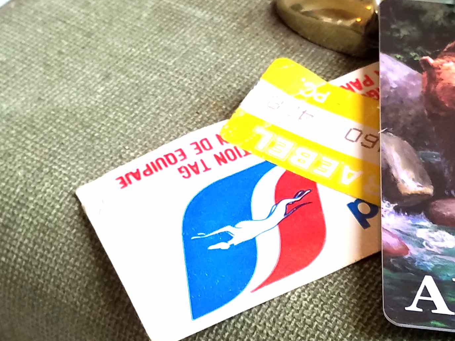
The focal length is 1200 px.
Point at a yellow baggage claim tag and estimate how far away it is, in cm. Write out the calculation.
Pixel: (310, 129)
Opposite edges: (247, 95), (378, 167)
Size in pixels = √((378 − 247)² + (167 − 95)²) = 149 px
Real size ≈ 3.9 cm
Depth = focal length × real size / size in pixels = 1200 × 3.9 / 149 = 31.4 cm
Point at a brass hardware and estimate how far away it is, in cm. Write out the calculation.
Pixel: (334, 12)
Opposite edges: (275, 4), (375, 15)
Size in pixels = √((375 − 275)² + (15 − 4)²) = 101 px
Real size ≈ 2.9 cm
Depth = focal length × real size / size in pixels = 1200 × 2.9 / 101 = 34.5 cm
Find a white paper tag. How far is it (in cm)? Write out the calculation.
Pixel: (222, 229)
Opposite edges: (103, 246), (375, 206)
Size in pixels = √((375 − 103)² + (246 − 206)²) = 275 px
Real size ≈ 6.7 cm
Depth = focal length × real size / size in pixels = 1200 × 6.7 / 275 = 29.2 cm
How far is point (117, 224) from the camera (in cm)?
29.7
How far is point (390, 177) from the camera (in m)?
0.30
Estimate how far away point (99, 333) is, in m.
0.30
